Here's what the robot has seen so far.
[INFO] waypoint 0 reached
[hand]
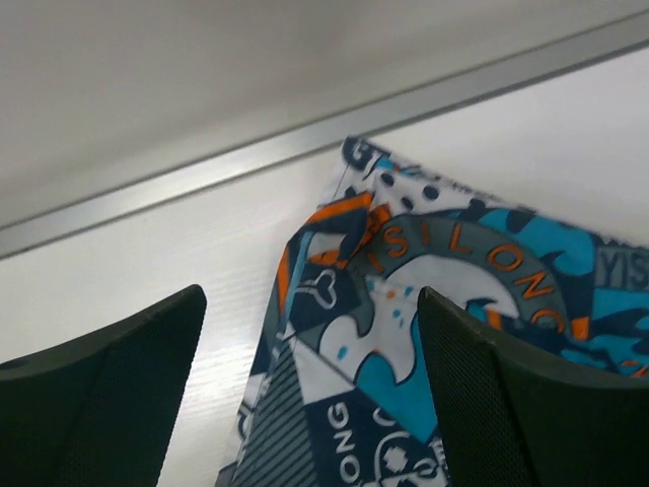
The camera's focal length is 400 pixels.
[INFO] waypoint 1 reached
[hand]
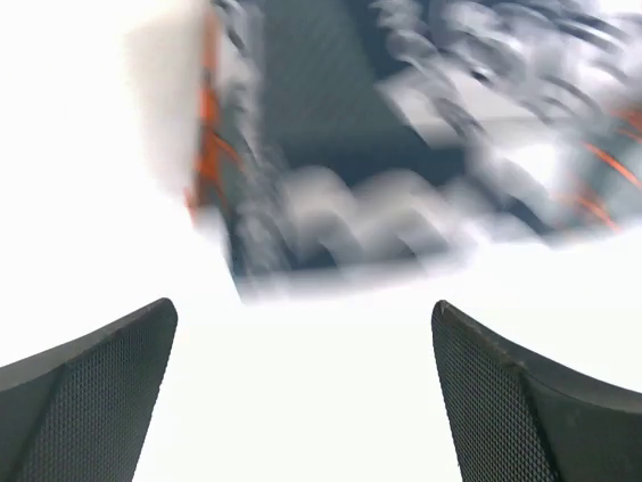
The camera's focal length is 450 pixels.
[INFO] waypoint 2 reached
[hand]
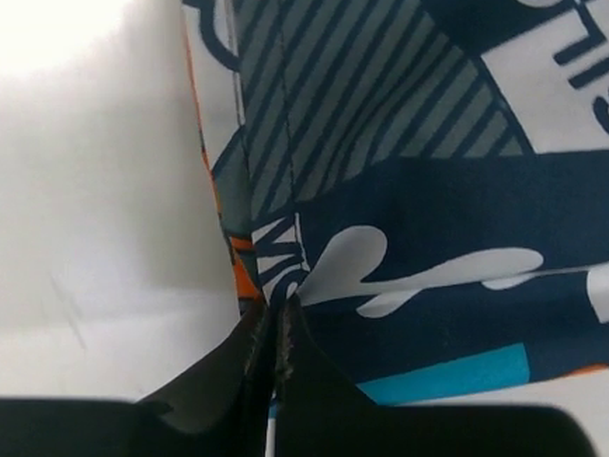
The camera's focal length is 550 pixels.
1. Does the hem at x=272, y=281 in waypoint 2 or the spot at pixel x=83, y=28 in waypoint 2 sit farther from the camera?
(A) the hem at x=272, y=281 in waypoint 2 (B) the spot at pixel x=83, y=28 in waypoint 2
(A)
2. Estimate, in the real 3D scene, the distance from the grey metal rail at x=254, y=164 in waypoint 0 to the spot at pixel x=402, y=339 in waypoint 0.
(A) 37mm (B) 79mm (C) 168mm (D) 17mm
(C)
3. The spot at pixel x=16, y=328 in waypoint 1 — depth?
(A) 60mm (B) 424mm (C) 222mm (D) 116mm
(C)
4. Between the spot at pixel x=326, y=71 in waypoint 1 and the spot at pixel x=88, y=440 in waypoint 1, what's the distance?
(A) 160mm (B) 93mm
(A)
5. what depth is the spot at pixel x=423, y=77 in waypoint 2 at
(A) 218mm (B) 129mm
(B)
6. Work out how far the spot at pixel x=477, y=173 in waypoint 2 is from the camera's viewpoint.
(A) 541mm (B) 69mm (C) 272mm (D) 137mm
(D)
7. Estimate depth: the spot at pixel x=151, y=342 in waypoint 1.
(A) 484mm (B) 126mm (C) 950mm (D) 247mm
(B)
